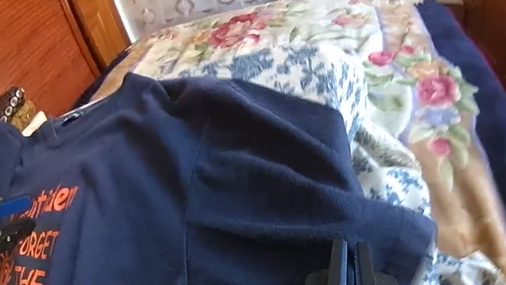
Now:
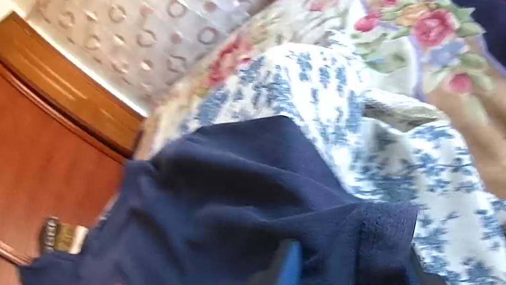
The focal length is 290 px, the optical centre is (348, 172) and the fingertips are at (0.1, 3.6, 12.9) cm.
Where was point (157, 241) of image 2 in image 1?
[150, 161]
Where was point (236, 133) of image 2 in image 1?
[279, 101]
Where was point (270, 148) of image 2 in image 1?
[317, 129]
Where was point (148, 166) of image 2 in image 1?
[159, 87]
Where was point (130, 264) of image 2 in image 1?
[102, 172]
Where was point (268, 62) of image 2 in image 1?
[322, 56]
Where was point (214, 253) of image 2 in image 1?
[237, 196]
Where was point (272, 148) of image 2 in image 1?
[319, 130]
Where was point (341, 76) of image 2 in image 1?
[357, 95]
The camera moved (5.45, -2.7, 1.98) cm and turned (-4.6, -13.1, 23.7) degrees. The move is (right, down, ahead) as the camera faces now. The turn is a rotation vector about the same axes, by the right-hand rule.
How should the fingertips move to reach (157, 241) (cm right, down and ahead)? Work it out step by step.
Same point in image 1: (150, 161)
Lens distortion: too large to triangulate
Estimated depth ≈ 18.2 cm
Right of the camera ≈ -14.5 cm
Down from the camera ≈ 5.3 cm
Offset = (right, down, depth) - fingertips = (-14.5, 5.3, 18.2) - (0.1, 3.6, 12.9) = (-14.6, 1.7, 5.3) cm
Between the fingers? no
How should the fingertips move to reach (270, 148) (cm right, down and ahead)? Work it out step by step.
Same point in image 1: (317, 129)
Lens distortion: small
Without the rotation = (317, 129) rotated by (4.6, 13.1, -23.7) degrees = (362, 108)
Disparity in x = 362 - 270 = 92 px
Pixels from centre = 362 - 348 = 14 px
Depth = (focal length * move right - pixels from centre * move ahead) / disparity = (290 * 5.45 - 14 * 1.98) / 92 = (1580.5 - 27.72) / 92 = 1552.78 / 92 = 16.9 cm
Right of the camera = (x - centre x) * depth / focal length = (270 - 348) * 16.9 / 290 = -4.5 cm
Down from the camera = (y - centre y) * depth / focal length = (148 - 172) * 16.9 / 290 = -1.4 cm
Offset = (right, down, depth) - fingertips = (-4.5, -1.4, 16.9) - (0.1, 3.6, 12.9) = (-4.6, -5.0, 4.0) cm
Between the fingers? no
